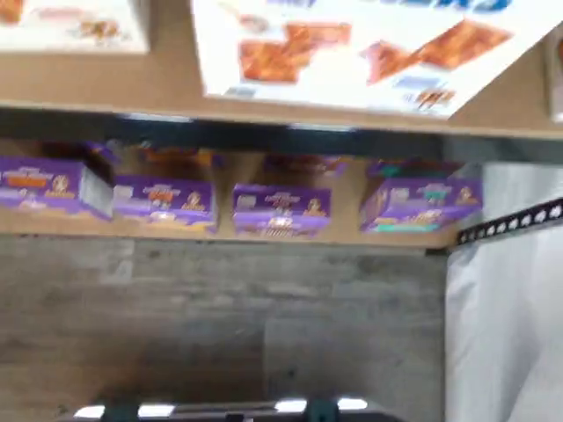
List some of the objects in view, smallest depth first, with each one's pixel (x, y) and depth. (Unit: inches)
- white snack box: [415, 57]; 9.2 in
- white snack box: [98, 26]; 10.6 in
- black perforated metal bracket: [549, 214]; 27.0 in
- purple snack box: [49, 187]; 28.8 in
- purple snack box: [189, 205]; 29.3 in
- purple snack box: [266, 210]; 29.6 in
- purple snack box: [398, 205]; 30.3 in
- purple snack box: [104, 151]; 34.0 in
- purple snack box: [202, 157]; 35.4 in
- purple snack box: [412, 168]; 35.9 in
- purple snack box: [322, 165]; 35.9 in
- white plastic sheet: [504, 306]; 38.3 in

